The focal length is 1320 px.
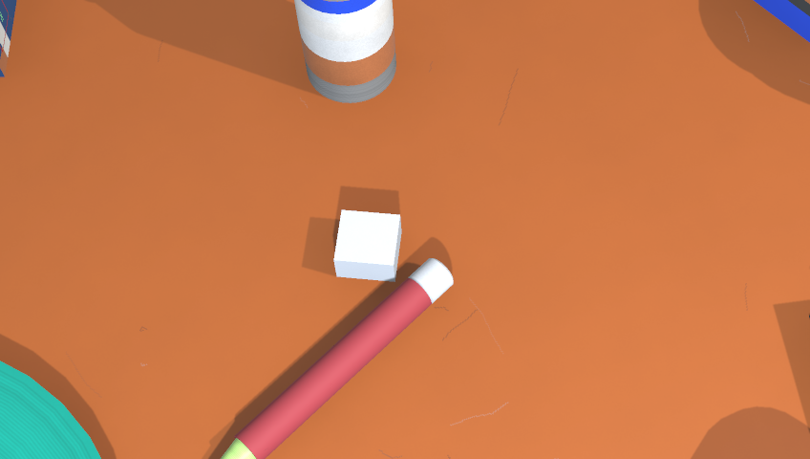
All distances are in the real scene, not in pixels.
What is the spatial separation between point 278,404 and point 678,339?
177 millimetres

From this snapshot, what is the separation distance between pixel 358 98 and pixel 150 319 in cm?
14.7

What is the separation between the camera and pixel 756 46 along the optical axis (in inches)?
25.73

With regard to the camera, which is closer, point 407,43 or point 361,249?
point 361,249

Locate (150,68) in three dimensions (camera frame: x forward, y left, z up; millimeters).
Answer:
(660, 127, 80)

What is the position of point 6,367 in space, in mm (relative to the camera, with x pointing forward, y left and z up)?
(570, 172, -59)

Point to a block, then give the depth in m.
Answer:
[368, 246], 0.590 m

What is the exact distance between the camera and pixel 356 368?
57.0cm

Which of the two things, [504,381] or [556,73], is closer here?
[504,381]

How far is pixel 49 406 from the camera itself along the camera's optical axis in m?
0.562

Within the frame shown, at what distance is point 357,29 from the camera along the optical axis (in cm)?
59.5

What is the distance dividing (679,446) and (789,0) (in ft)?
0.757

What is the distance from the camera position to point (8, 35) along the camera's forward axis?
2.186 ft

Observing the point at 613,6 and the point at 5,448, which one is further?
the point at 613,6

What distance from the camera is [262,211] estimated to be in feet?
2.033

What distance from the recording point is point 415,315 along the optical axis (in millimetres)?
581

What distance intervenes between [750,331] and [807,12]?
0.542 feet

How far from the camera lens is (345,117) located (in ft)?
2.108
